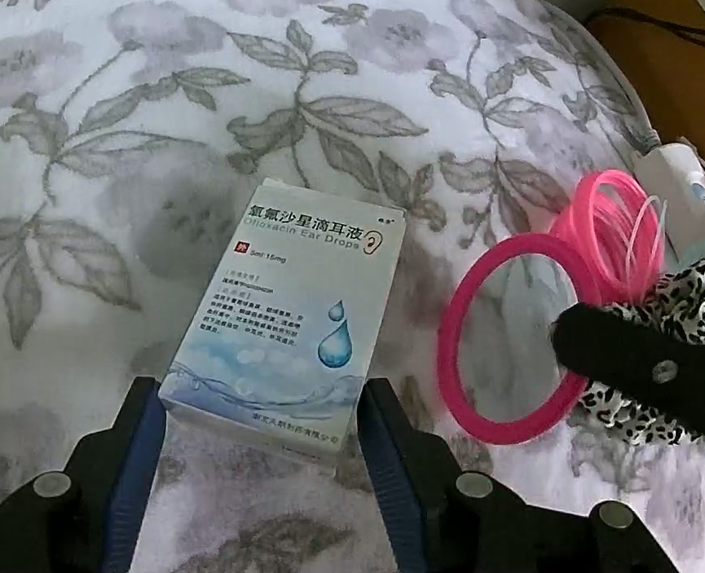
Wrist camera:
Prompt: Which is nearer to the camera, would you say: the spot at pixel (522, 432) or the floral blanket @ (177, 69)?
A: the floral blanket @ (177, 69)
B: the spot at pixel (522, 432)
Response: B

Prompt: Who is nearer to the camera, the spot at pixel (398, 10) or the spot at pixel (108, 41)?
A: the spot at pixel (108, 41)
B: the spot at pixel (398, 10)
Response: A

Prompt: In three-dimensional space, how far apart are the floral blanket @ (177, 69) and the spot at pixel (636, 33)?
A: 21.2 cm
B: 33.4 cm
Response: B

